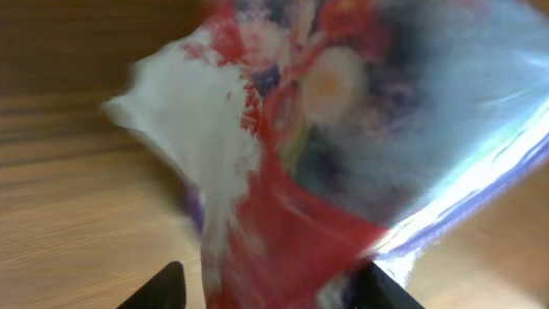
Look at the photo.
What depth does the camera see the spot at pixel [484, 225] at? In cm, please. 33.3
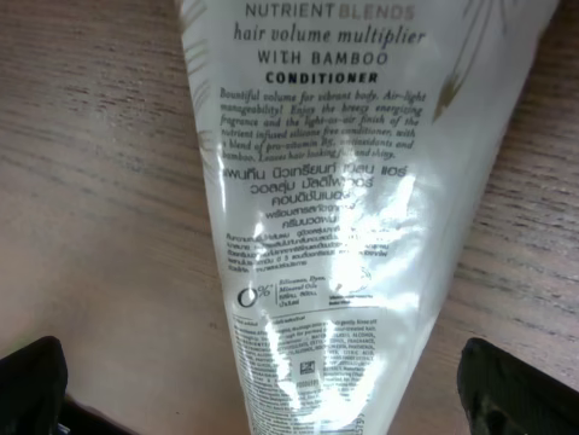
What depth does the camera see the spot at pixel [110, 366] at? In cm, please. 27.3
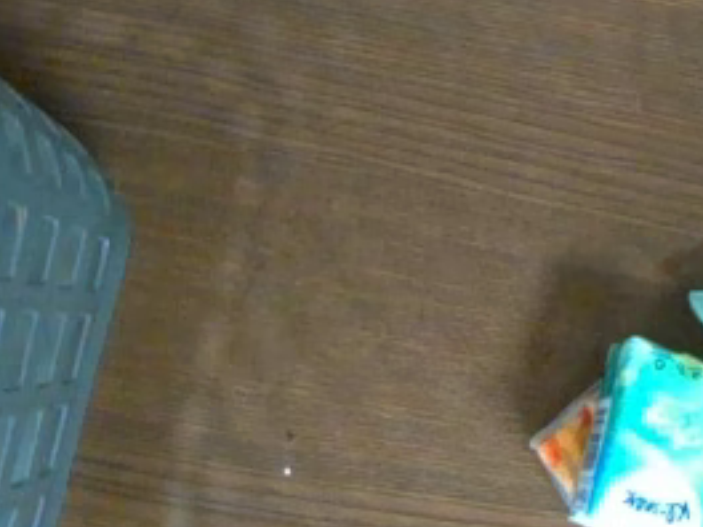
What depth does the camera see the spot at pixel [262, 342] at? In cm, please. 40.6
